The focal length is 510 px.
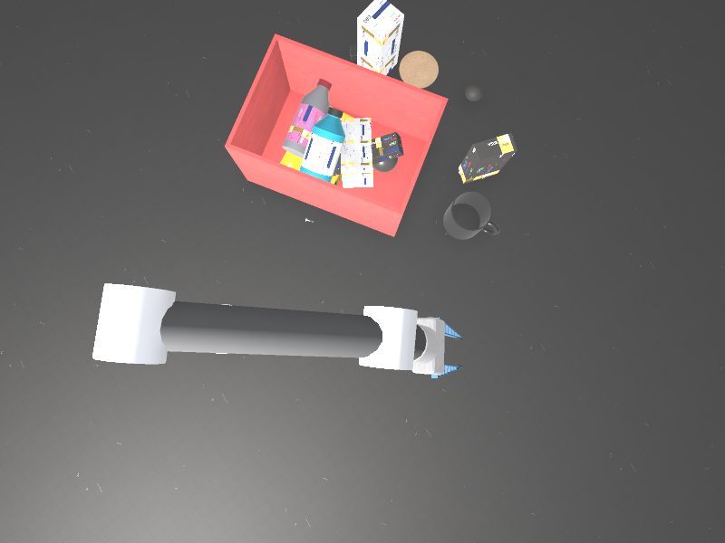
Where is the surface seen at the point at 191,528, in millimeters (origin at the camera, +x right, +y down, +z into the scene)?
(-379, 570, 1124)

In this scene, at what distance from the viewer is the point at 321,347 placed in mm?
732

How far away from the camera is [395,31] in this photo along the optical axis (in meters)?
1.105

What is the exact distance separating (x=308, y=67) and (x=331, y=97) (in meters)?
0.114

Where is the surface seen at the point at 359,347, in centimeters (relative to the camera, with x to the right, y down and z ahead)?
(-0.5, 11.3, 75.7)

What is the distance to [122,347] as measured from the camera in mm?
608

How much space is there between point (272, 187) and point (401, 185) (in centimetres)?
31.1

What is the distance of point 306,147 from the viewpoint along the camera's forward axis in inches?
40.79

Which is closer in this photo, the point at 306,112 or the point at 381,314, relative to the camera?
the point at 381,314

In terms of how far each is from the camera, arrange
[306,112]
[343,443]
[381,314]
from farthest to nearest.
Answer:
[343,443] > [306,112] > [381,314]

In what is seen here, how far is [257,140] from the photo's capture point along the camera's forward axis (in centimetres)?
116.3

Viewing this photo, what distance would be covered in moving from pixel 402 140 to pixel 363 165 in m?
0.250

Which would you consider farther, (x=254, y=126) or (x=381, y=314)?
(x=254, y=126)

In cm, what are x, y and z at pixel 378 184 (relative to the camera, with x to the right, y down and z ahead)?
(3.8, -21.2, 122.8)

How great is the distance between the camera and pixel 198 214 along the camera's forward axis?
1.215m

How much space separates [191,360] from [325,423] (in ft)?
1.122

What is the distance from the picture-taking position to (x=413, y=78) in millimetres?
1263

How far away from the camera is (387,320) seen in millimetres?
773

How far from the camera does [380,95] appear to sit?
1107 millimetres

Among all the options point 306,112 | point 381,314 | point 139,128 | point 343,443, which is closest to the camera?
point 381,314

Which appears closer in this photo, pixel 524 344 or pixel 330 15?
pixel 524 344

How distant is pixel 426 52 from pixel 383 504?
108.6 centimetres

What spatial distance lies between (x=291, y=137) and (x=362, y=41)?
293 mm
